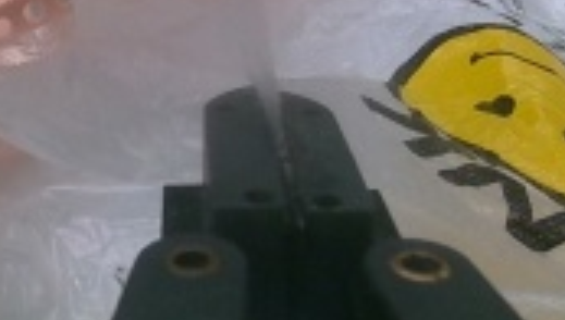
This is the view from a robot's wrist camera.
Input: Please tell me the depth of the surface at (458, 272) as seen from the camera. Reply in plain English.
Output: Looking through the camera, the surface at (458, 272) is about 7.2 centimeters away.
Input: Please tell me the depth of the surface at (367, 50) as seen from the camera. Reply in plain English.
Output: Looking through the camera, the surface at (367, 50) is about 31.5 centimeters away.
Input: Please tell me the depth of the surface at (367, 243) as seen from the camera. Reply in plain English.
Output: Looking through the camera, the surface at (367, 243) is about 8.0 centimeters away.
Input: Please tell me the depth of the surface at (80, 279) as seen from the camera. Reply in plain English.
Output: Looking through the camera, the surface at (80, 279) is about 25.4 centimeters away.
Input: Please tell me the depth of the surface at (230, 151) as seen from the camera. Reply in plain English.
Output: Looking through the camera, the surface at (230, 151) is about 9.0 centimeters away.
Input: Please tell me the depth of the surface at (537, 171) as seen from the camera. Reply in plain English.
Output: Looking through the camera, the surface at (537, 171) is about 25.7 centimeters away.
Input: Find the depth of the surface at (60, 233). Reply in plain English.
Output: Looking through the camera, the surface at (60, 233) is about 26.8 centimeters away.
